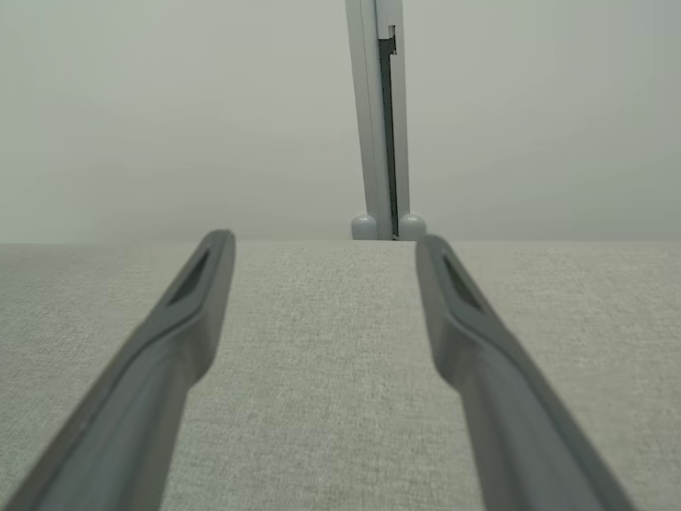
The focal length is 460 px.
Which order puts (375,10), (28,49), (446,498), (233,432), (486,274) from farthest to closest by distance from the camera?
(28,49) → (375,10) → (486,274) → (233,432) → (446,498)

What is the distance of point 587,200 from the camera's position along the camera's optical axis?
0.592m

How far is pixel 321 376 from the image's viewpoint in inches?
9.72

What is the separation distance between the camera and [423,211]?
65.1cm

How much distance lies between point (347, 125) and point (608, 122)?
316 mm

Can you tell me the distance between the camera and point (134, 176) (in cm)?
71.6

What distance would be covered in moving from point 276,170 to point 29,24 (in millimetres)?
412

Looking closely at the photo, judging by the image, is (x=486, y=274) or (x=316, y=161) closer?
(x=486, y=274)

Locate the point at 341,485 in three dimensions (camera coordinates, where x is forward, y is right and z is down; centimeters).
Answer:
(19.5, 0.0, 9.5)

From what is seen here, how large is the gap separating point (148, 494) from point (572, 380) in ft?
0.716

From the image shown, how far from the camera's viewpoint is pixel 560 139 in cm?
55.7

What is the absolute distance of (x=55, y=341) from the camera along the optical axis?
0.297 meters

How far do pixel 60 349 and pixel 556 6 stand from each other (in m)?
0.565

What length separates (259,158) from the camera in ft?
2.147

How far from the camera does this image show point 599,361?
0.785 ft

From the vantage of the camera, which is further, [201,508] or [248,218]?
[248,218]

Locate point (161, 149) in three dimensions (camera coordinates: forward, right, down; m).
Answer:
(0.679, -0.273, -0.162)

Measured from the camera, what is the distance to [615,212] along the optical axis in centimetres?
59.2

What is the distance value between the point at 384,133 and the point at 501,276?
0.346 meters

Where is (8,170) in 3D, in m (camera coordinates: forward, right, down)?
(0.765, -0.577, -0.147)

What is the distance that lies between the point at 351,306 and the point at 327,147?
0.374 m

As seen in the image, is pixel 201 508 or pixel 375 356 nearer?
pixel 201 508

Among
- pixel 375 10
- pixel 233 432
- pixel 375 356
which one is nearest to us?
pixel 233 432
